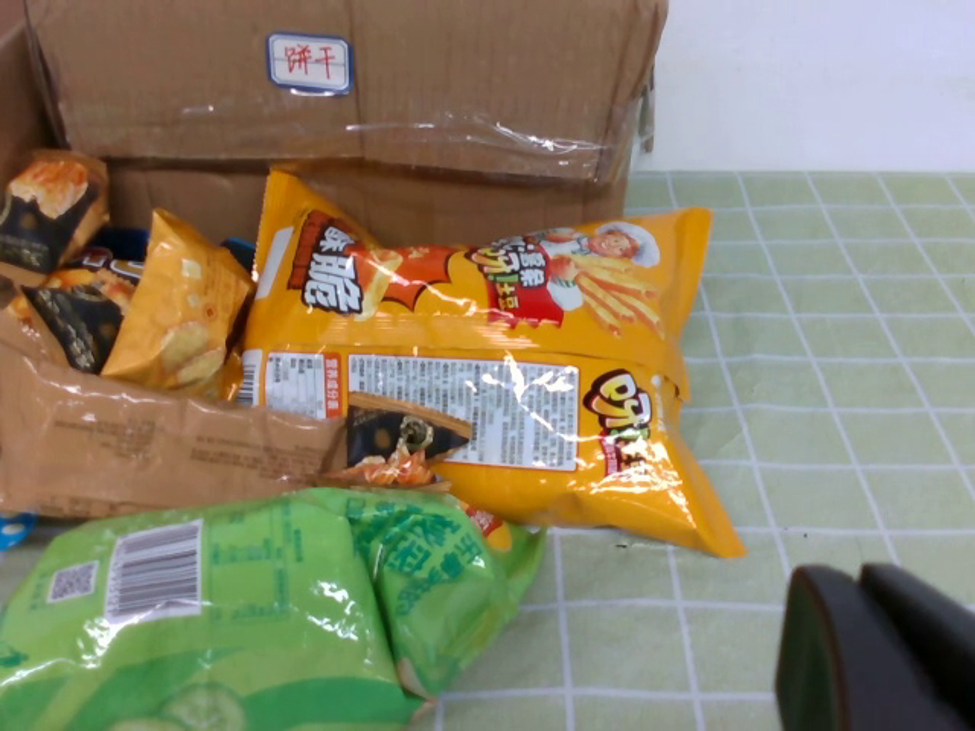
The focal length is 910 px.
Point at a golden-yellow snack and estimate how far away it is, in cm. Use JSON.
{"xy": [540, 338], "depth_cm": 39.2}
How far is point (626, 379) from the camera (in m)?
0.392
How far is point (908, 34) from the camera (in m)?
0.598
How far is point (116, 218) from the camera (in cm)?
48.4
